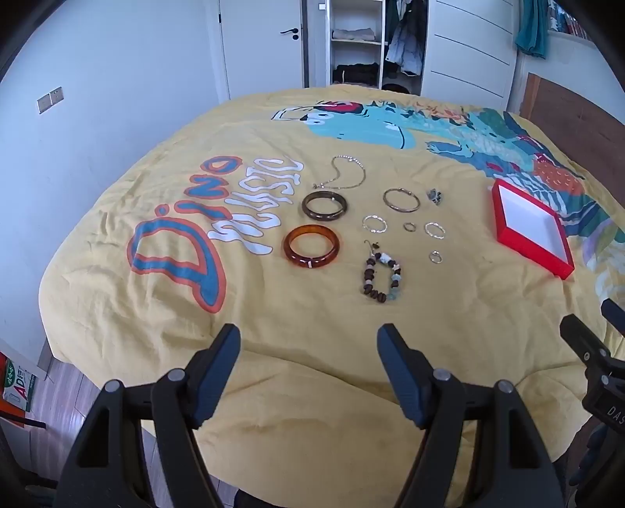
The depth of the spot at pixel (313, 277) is 29.7 cm.
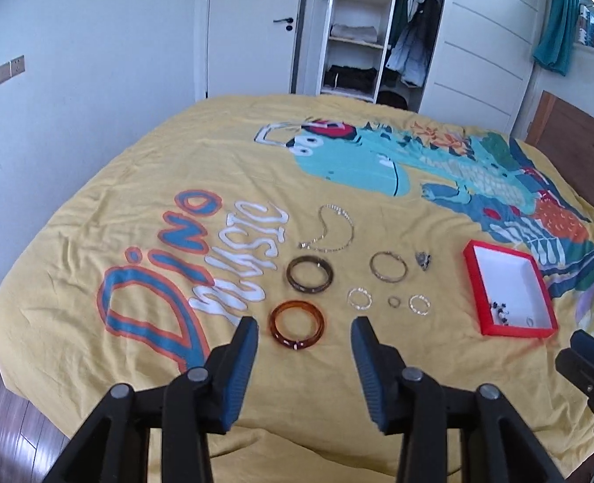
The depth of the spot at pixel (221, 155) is 69.1 cm.
